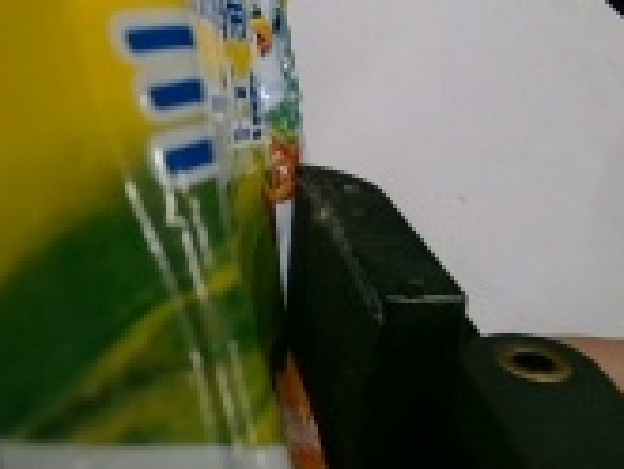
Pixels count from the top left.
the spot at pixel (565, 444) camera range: 69 mm
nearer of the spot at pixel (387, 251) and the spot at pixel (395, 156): the spot at pixel (387, 251)
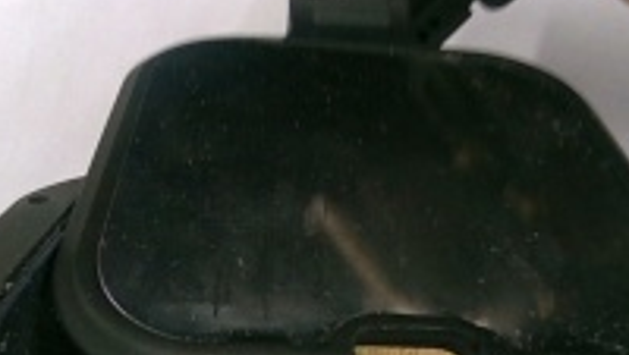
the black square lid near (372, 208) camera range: 85 mm
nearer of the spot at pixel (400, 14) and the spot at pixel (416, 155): the spot at pixel (416, 155)
